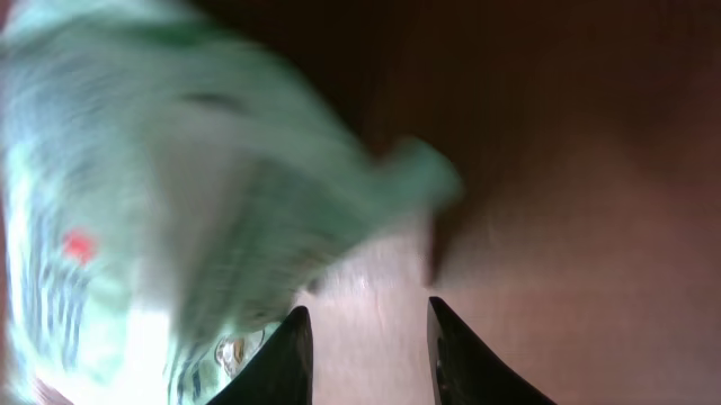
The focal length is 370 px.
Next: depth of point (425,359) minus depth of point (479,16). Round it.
It's 5cm deeper.
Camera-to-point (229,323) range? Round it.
11cm.
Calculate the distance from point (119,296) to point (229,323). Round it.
Around 3cm.
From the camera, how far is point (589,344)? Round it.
Looks like 12cm.
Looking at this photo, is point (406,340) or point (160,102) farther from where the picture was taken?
Point (406,340) is deeper.
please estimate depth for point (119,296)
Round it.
Close to 11cm.
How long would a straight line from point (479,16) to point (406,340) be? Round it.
I'd say 9cm.
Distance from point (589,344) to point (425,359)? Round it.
Roughly 5cm.
